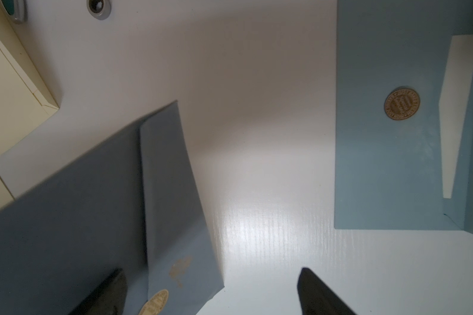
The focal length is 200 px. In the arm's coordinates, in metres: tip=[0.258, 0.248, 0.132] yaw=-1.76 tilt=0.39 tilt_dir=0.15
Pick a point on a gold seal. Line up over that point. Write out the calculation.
Gold seal: pixel (402, 101)
Where the gripper would land: (226, 205)
Offset right in the picture ~ 0.162 m
Offset up in the picture ~ 0.101 m
Picture right, in the arm's axes = (cos(yaw), sin(yaw)) = (cos(-1.76), sin(-1.76)) = (-0.188, -0.982)
Picture up, in the arm's axes = (-sin(yaw), cos(yaw)) = (0.982, -0.188)
Move = offset right * picture right + offset up * picture up = 0.162 * (-0.188, -0.982) + 0.101 * (0.982, -0.188) = (0.069, -0.178) m
Target = tip + move = (0.258, 0.248) + (0.069, -0.178) = (0.327, 0.070) m
Length of the move = sqrt(0.069**2 + (-0.178)**2) = 0.191 m
Lined up already (within 0.02 m)? 0.191 >= 0.02, so no
